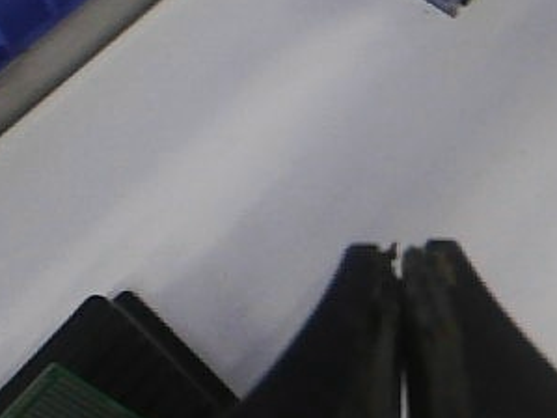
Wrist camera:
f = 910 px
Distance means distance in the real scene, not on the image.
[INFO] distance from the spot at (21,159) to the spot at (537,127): 10.2 inches.
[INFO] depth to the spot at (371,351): 3.8 inches.
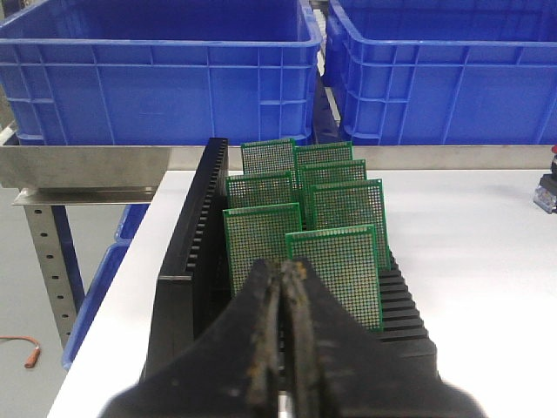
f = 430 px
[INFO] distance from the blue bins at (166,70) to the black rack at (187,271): 13.9 inches.
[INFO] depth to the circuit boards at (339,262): 11.6 inches.
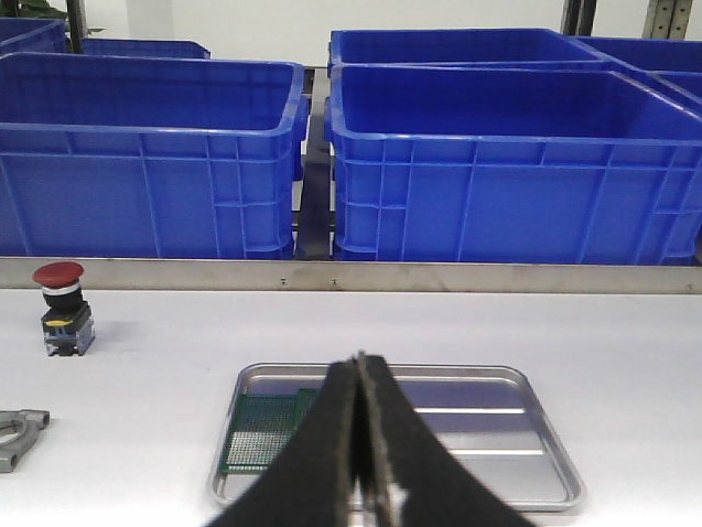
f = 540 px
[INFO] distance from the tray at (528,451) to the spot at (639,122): 21.5 inches.
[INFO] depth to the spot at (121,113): 31.8 inches.
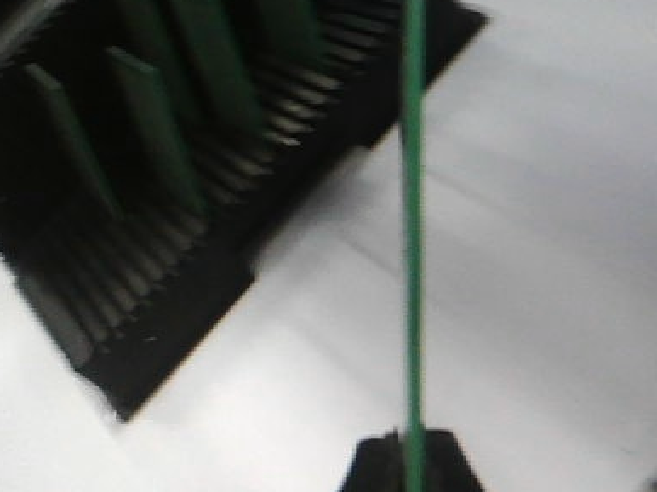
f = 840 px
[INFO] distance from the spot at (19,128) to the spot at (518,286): 12.0 inches.
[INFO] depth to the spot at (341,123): 16.6 inches.
